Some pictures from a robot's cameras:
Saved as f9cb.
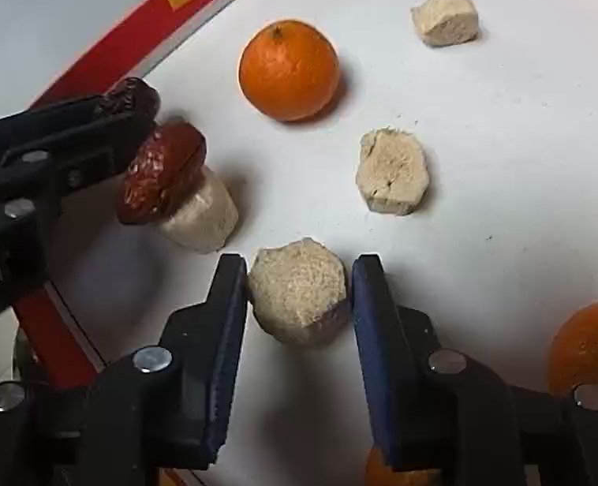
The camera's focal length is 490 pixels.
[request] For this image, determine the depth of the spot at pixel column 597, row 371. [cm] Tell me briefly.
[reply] The depth is 9.5 centimeters.
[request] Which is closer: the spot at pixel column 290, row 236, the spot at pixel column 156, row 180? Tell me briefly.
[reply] Closer: the spot at pixel column 156, row 180
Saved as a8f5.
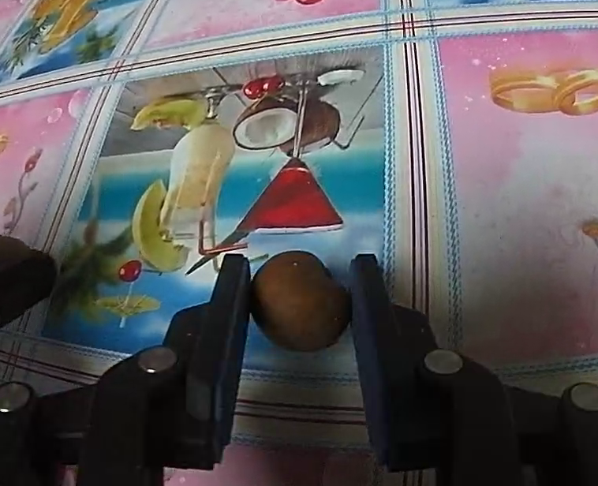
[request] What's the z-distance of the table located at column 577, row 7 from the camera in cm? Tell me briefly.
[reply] Roughly 16.6 centimeters.
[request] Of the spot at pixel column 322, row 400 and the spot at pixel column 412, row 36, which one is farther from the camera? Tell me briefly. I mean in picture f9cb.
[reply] The spot at pixel column 412, row 36 sits farther back.
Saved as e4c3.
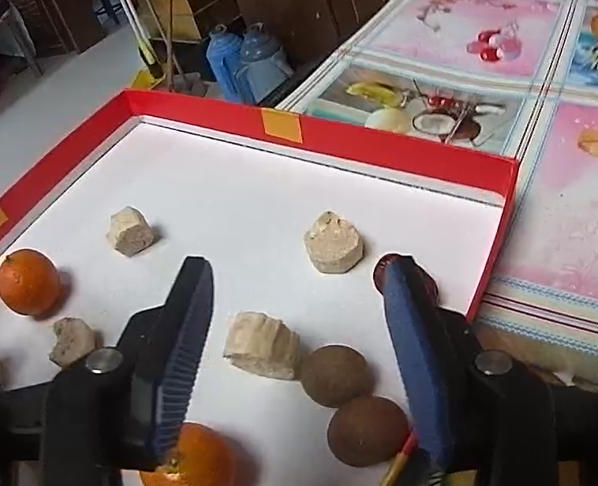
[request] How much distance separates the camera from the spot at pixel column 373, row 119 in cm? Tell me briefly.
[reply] The spot at pixel column 373, row 119 sits about 27.9 centimeters away.
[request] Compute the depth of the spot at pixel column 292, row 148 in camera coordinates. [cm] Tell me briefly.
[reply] The camera is 25.5 centimeters from the spot at pixel column 292, row 148.
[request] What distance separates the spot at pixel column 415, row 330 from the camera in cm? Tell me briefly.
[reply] Roughly 9.3 centimeters from the viewpoint.
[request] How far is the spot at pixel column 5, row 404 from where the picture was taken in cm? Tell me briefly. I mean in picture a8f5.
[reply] 7.0 centimeters, roughly.
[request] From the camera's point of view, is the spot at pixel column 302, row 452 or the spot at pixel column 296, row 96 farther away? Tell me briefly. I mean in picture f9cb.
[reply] the spot at pixel column 296, row 96
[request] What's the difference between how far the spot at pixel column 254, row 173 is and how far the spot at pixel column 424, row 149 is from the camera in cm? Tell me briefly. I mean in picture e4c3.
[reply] Roughly 5.2 centimeters farther from the camera.
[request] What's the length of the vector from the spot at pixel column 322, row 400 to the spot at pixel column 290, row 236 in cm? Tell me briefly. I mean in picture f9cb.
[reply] ~5.0 centimeters
